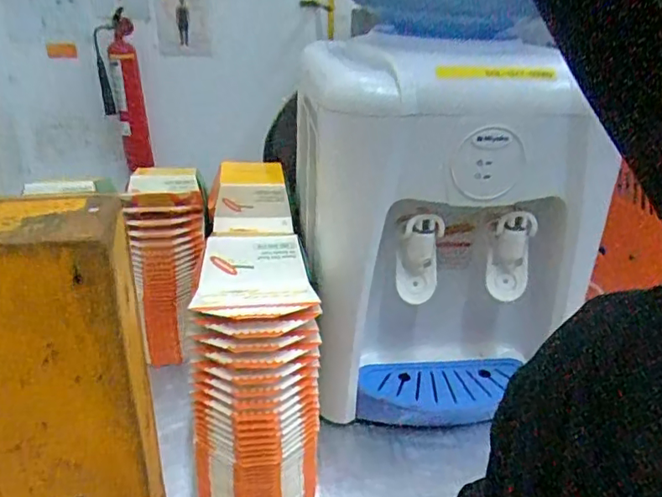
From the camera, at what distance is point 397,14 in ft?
1.974

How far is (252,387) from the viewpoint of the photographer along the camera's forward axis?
444 millimetres

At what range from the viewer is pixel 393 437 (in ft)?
2.090

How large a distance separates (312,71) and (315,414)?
1.634 feet

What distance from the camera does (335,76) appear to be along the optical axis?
0.792 metres

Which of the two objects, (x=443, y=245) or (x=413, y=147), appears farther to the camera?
(x=443, y=245)

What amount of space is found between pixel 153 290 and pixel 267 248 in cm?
20.8

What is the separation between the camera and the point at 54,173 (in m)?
2.582

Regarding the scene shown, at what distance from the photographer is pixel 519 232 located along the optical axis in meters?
0.581

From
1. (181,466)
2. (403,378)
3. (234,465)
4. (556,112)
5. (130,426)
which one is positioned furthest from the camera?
(403,378)

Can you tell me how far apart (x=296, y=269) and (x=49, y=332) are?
391 millimetres

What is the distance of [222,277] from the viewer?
0.549 m

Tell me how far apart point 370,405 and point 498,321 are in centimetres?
18.6

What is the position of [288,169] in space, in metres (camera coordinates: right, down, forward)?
(-0.068, -0.127, 0.894)

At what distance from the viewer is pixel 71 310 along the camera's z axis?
0.598 feet

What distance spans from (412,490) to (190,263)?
1.239 ft

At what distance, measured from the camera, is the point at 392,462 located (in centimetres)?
60.9

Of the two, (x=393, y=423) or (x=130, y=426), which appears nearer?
(x=130, y=426)

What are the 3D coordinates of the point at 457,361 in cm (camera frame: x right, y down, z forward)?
(15.5, 13.8, 68.5)

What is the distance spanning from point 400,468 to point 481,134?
35.9cm

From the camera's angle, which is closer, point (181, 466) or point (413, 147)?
point (413, 147)

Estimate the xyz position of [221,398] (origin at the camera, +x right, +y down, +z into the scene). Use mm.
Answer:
(-89, 121, 452)

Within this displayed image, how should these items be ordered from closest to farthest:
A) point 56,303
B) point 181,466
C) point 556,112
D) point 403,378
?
point 56,303, point 556,112, point 181,466, point 403,378
